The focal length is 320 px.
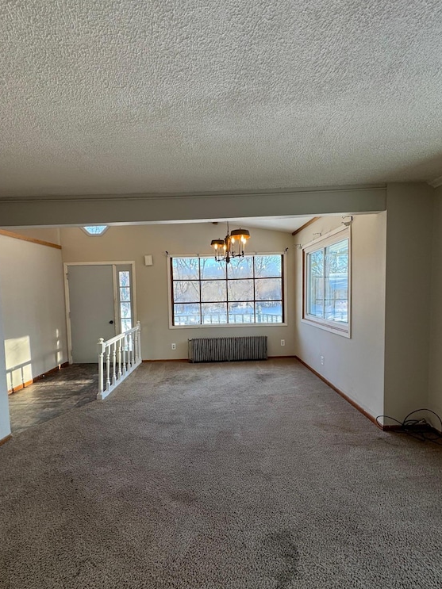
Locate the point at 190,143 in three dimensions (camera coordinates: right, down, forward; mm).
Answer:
(-199, -990, 2135)

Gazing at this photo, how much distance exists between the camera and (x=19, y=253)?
203 inches

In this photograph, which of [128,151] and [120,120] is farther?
[128,151]

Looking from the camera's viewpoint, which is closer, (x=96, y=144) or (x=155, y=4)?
(x=155, y=4)

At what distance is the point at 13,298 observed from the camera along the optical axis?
16.2 feet

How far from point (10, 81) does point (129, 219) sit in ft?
6.19

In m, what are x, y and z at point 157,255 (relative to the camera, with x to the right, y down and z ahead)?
(-1.31, -0.78, 6.55)

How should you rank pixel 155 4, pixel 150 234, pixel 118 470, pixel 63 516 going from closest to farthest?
pixel 155 4
pixel 63 516
pixel 118 470
pixel 150 234

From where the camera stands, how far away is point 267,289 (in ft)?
22.0

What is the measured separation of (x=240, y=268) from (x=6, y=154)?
4.88 m

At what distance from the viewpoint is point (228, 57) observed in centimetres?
132

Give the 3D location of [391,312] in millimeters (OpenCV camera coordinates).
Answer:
(1703, 189, 3186)

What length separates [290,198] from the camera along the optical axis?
330 centimetres

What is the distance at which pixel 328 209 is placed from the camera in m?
3.26

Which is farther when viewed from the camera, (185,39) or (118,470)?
(118,470)

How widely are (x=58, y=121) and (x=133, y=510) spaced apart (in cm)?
244

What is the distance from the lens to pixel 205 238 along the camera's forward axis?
655cm

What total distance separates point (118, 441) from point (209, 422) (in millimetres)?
975

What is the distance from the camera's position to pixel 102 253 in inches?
258

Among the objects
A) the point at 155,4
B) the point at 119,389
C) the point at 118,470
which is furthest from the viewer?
the point at 119,389

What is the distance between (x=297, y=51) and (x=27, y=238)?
5.40 m

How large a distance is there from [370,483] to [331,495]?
1.16 feet

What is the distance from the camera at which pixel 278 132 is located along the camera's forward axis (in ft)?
6.64
